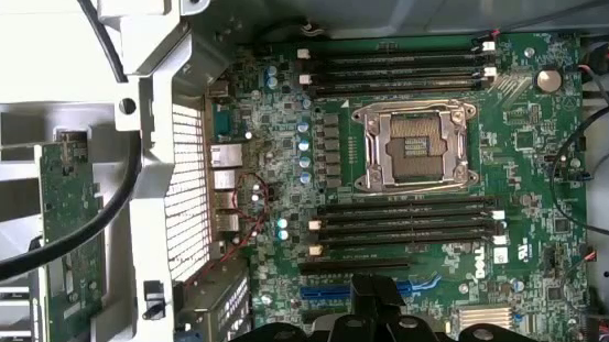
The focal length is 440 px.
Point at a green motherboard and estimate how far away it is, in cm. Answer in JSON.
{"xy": [474, 241], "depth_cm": 36.0}
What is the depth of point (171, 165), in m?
0.22
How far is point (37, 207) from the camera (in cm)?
35.2
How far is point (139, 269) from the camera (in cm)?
21.0
